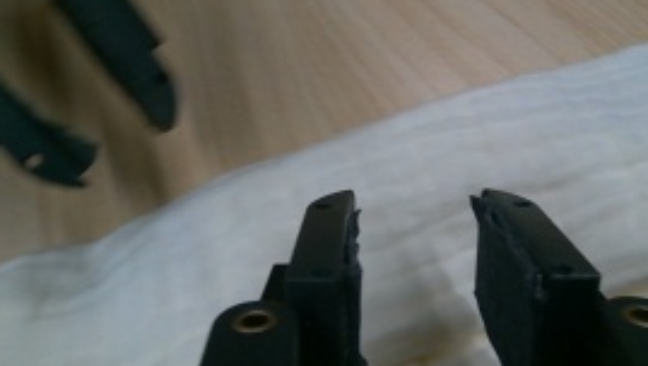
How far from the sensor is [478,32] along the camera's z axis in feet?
0.565

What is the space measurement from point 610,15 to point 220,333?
0.549ft

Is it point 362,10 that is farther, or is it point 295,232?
point 362,10

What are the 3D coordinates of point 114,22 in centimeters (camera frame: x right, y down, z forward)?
(-5.0, -3.9, 13.2)

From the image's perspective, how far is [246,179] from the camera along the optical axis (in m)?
0.147

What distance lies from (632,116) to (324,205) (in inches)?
4.27

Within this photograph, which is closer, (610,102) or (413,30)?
(610,102)

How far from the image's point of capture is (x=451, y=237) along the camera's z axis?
0.445 ft

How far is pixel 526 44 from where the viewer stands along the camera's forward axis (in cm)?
16.7

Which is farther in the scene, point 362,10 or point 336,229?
point 362,10

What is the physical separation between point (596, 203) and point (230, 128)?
4.29 inches

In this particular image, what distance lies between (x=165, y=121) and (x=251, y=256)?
43 mm

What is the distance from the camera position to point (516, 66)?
163mm

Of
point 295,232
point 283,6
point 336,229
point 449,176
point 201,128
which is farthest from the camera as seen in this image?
point 283,6

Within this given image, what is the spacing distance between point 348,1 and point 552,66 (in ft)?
0.245

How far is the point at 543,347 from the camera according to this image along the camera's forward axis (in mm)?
71

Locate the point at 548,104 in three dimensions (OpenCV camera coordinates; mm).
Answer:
(68, -24, 153)

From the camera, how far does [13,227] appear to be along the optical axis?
0.159m

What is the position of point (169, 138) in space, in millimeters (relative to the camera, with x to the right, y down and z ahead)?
(-47, -14, 167)

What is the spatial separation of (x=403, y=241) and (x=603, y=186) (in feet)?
0.188

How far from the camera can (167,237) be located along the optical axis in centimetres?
14.2

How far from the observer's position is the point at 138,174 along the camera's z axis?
16.2cm

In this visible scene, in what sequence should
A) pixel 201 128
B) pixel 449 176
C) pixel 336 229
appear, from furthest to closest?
pixel 201 128 > pixel 449 176 > pixel 336 229
